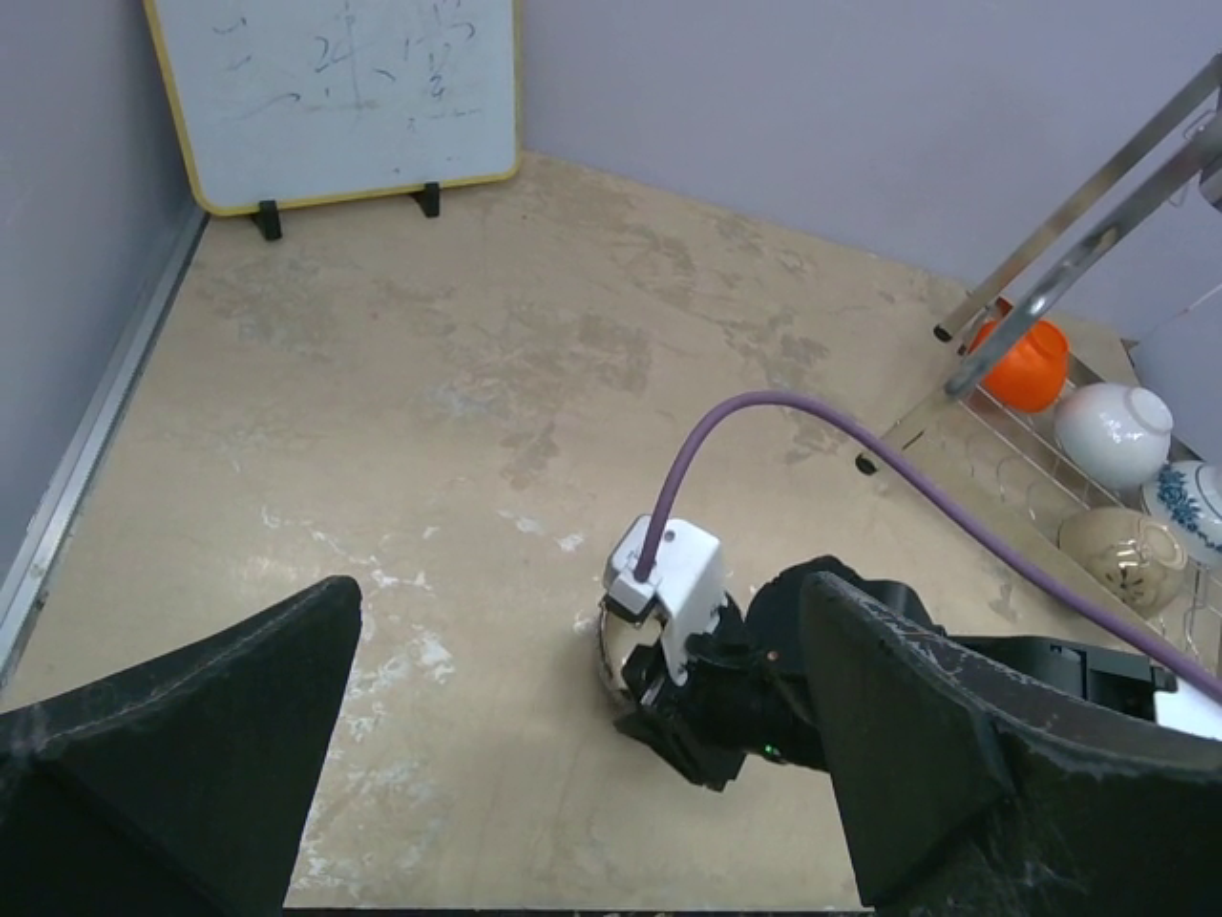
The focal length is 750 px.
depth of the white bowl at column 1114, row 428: 73.8 centimeters
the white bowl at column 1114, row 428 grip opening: 11.2 centimeters
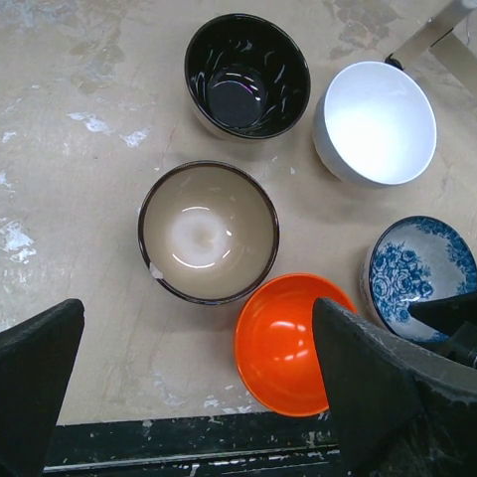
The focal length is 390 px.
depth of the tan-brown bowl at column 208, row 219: 34.9 centimeters
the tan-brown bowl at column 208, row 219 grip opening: 11.0 centimeters
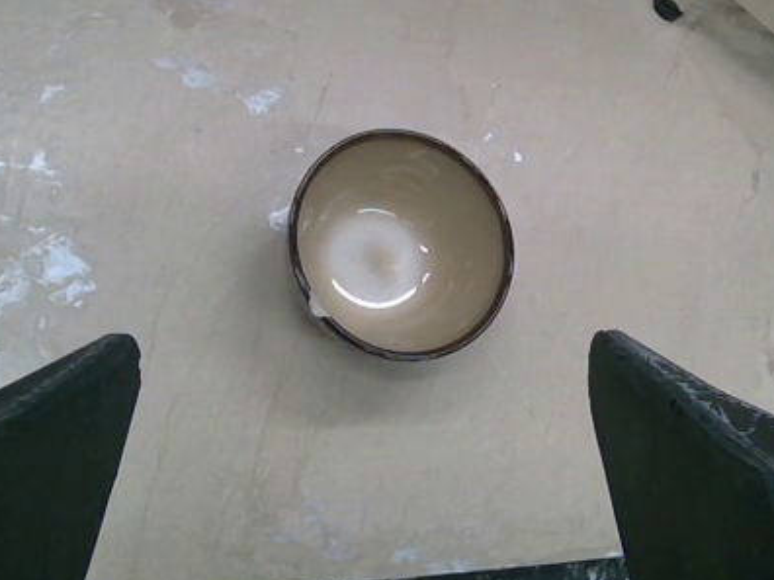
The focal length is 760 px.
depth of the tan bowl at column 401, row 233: 40.8 centimeters
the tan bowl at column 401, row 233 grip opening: 11.1 centimeters
